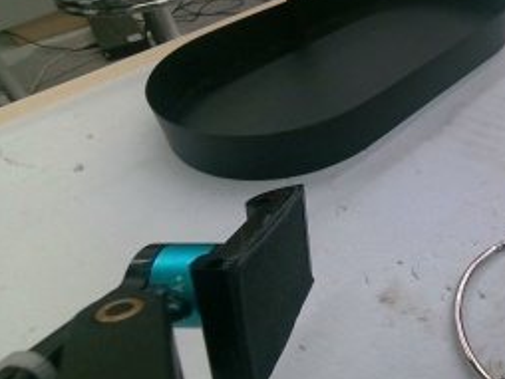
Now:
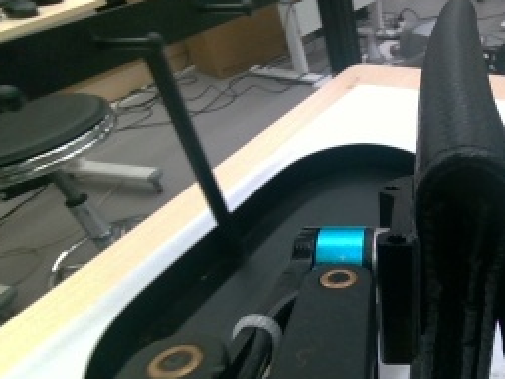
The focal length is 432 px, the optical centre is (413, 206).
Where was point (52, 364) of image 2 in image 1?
[127, 90]
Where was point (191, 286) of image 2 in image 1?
[255, 53]
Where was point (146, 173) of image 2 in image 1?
hidden
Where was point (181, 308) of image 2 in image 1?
[243, 66]
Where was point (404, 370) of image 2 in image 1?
[444, 135]
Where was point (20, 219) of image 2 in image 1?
hidden
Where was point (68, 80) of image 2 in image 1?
out of view
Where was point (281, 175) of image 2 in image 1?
out of view
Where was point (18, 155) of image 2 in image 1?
out of view
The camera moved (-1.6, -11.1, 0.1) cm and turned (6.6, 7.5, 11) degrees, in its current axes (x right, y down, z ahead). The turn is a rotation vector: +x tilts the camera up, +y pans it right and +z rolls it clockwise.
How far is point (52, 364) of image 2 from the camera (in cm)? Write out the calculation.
In image 1: (127, 90)
Lens distortion: small
With the camera's turn undone = (127, 90) rotated by (-6.6, -7.5, -11) degrees = (30, 199)
Disparity in y = 199 − 364 = -165 px
Pixels from centre = 199 − 206 = -7 px
Depth = (focal length × move down − pixels from centre × move ahead) / disparity = (432 × (-11.1) − (-7) × 0.1) / (-165) = (-4795.2 − (-0.7)) / (-165) = -4794.5 / (-165) = 29.1 cm
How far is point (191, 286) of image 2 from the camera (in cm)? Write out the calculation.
In image 1: (255, 53)
Lens distortion: small
With the camera's turn undone = (255, 53) rotated by (-6.6, -7.5, -11) degrees = (170, 138)
Disparity in y = 138 − 286 = -148 px
Pixels from centre = 138 − 206 = -68 px
Depth = (focal length × move down − pixels from centre × move ahead) / disparity = (432 × (-11.1) − (-68) × 0.1) / (-148) = (-4795.2 − (-6.8)) / (-148) = -4788.4 / (-148) = 32.4 cm
